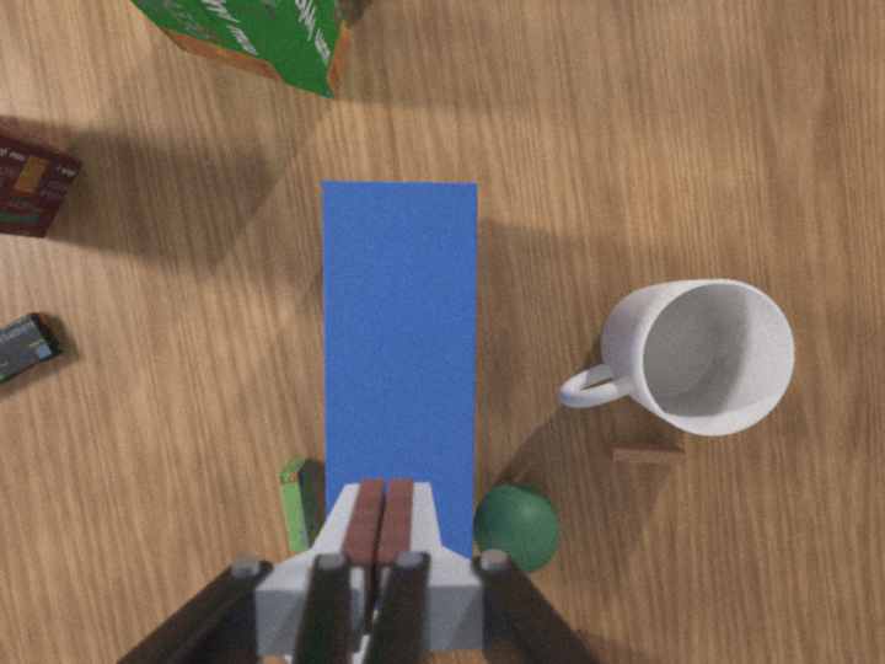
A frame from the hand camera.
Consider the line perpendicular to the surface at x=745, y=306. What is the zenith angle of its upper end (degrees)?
89
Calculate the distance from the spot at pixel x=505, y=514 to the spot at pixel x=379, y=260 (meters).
0.18
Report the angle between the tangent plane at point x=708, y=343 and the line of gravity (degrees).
88
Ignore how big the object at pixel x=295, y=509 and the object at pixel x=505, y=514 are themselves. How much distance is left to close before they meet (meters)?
0.11
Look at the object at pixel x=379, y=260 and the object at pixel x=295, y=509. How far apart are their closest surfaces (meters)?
0.03
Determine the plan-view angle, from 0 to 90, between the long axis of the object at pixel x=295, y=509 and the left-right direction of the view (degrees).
82
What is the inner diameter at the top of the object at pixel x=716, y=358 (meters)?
0.08
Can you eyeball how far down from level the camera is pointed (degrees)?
85
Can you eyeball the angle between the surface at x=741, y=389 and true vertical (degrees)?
2
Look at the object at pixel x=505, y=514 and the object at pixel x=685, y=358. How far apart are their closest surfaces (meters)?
0.06
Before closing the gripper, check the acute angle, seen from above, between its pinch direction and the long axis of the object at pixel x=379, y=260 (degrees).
89
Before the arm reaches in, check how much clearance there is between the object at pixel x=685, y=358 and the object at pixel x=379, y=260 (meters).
0.06
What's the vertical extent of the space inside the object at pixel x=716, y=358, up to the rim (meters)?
0.07
